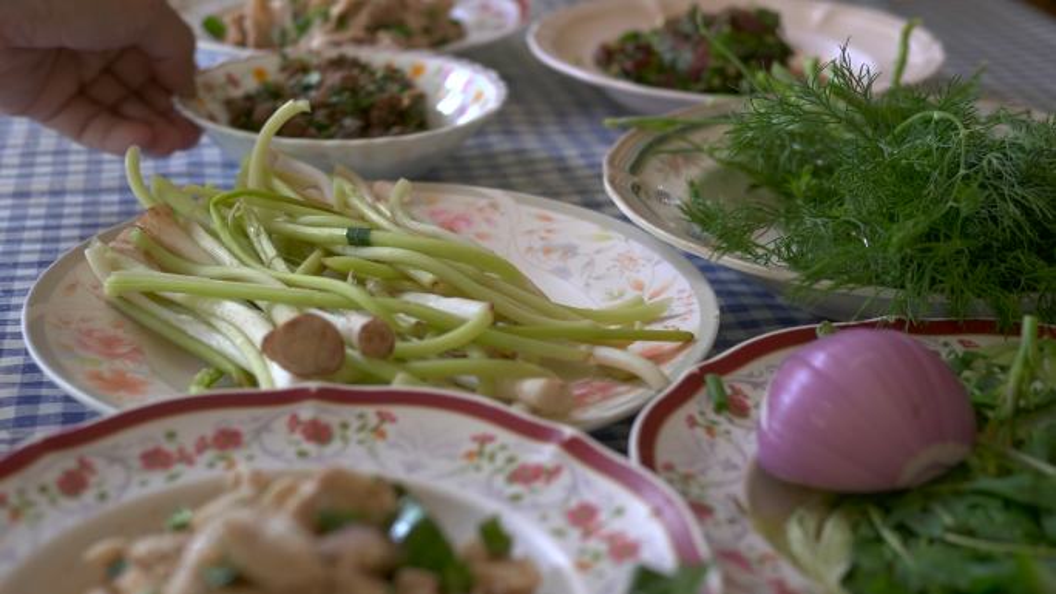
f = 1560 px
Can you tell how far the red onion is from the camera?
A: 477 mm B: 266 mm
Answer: A: 477 mm
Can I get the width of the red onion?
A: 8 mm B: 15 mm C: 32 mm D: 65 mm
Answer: D: 65 mm
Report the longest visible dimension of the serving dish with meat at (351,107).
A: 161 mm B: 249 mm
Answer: A: 161 mm
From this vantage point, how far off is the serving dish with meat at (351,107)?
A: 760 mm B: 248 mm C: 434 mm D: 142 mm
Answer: A: 760 mm
